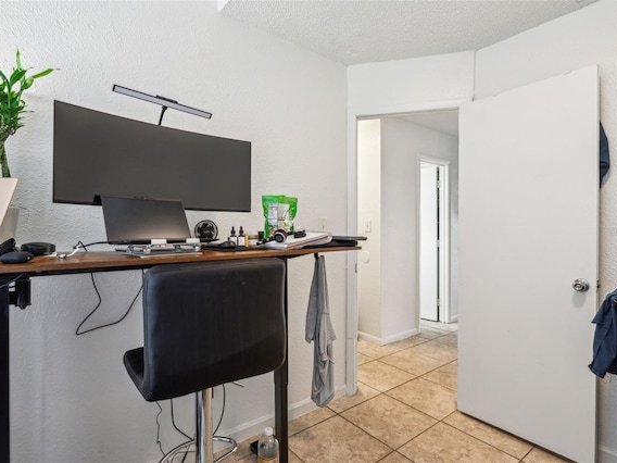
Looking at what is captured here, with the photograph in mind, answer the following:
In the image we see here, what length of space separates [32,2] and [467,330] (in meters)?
2.86

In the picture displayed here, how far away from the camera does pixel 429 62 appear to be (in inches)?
93.4

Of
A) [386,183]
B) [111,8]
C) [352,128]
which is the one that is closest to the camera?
[111,8]

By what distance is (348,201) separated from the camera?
251cm

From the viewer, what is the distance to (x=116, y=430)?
4.93ft

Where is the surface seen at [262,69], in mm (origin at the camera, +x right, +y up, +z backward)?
(-289, 1013, -2036)

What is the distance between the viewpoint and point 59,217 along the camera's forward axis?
4.48 feet

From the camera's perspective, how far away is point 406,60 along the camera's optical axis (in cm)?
242

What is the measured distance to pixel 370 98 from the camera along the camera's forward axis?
2.50 metres

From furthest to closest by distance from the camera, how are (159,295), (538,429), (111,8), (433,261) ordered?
(433,261) > (538,429) > (111,8) > (159,295)

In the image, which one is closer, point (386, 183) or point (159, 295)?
point (159, 295)

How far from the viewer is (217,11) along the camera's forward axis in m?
1.85

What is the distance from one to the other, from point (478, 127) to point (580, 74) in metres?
0.54

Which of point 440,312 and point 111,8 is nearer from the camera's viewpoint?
point 111,8

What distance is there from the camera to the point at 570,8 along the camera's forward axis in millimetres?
1852

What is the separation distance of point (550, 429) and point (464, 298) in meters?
0.81

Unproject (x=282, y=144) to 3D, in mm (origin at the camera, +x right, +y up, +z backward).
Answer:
(-168, 570, -2129)

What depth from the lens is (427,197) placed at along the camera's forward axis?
172 inches

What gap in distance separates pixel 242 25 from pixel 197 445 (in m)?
2.15

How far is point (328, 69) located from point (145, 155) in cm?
160

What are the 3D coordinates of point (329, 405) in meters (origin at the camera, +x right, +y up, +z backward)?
(0.15, -1.23, -2.32)

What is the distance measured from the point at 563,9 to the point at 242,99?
1.87 m

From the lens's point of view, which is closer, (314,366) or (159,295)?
(159,295)
